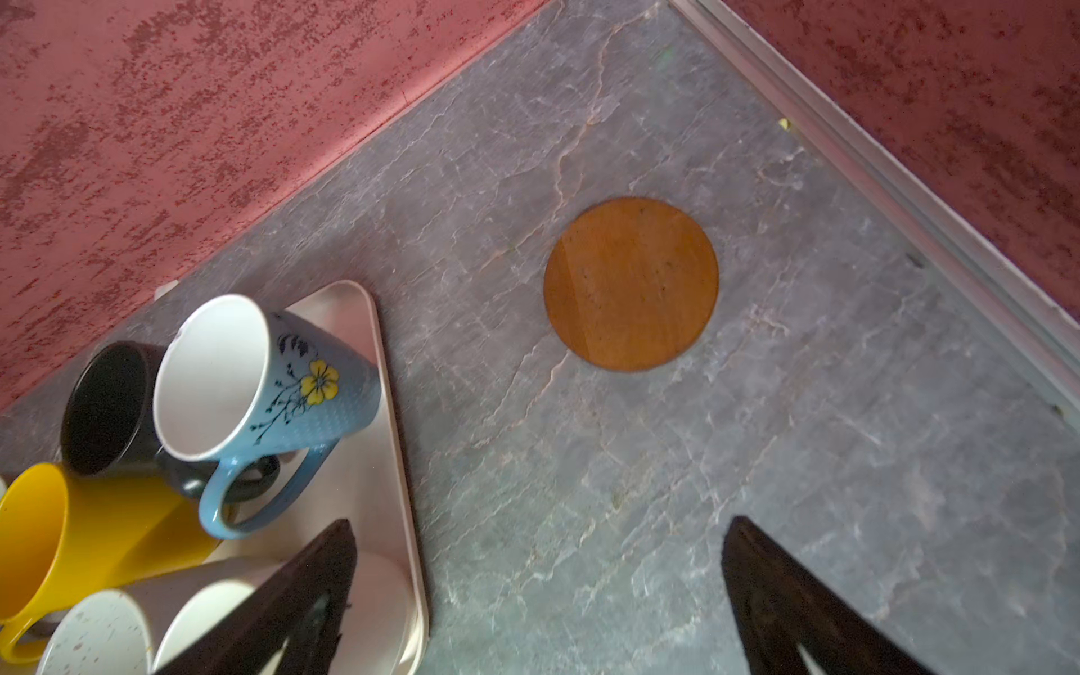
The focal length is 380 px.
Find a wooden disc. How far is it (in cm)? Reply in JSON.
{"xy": [631, 284], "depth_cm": 24.3}
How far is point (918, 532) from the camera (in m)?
0.179
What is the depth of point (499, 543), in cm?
23.7
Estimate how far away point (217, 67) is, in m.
0.302
